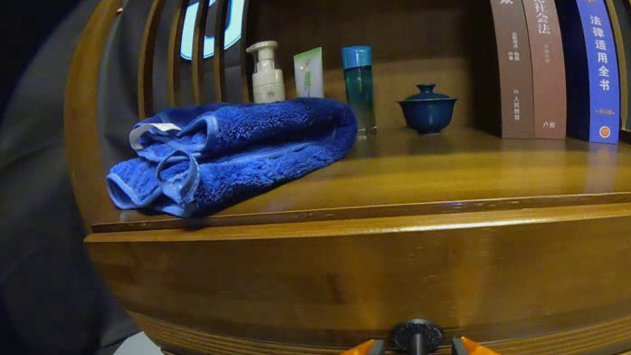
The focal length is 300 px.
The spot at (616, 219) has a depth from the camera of 7.2 cm.
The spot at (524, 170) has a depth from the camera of 13.7 cm.
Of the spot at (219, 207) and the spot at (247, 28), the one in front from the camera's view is the spot at (219, 207).
